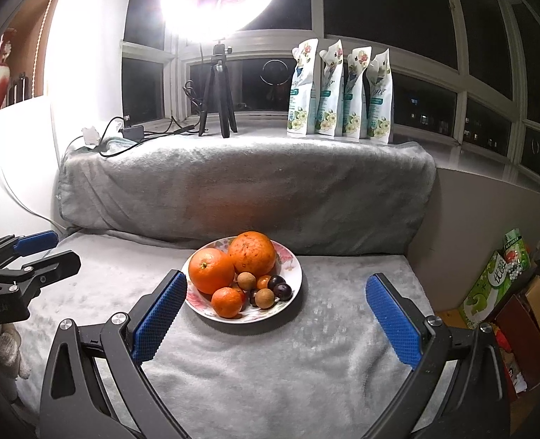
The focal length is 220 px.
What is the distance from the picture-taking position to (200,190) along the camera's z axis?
1.084 ft

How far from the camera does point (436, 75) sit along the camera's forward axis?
70.1 cm

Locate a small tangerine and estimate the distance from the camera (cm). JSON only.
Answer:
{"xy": [227, 301], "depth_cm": 23.5}

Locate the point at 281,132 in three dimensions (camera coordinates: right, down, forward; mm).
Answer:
(26, -203, 483)

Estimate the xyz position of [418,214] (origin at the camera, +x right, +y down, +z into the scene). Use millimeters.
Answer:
(260, -6, 317)

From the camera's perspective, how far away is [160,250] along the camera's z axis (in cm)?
39.1

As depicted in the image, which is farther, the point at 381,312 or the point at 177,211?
the point at 177,211

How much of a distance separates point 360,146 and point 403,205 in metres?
0.123

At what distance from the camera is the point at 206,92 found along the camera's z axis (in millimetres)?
384

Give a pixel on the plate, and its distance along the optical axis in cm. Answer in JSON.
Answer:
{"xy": [291, 268], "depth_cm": 32.2}

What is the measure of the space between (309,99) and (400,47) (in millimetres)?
898

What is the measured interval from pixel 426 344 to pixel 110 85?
880 millimetres

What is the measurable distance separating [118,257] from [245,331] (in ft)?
1.000

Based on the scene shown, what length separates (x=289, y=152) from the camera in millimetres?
303

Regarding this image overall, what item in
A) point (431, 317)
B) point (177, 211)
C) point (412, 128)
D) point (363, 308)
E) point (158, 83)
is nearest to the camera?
point (431, 317)

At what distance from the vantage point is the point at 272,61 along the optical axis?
861 millimetres

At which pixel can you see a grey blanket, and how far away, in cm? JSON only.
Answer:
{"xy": [274, 359], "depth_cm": 21.5}

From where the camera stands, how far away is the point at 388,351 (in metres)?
0.203

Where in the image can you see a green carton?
(499, 271)

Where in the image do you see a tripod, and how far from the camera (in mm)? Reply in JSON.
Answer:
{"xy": [219, 95], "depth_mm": 368}

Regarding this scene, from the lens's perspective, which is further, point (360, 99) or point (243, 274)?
point (360, 99)

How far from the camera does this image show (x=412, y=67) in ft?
2.363
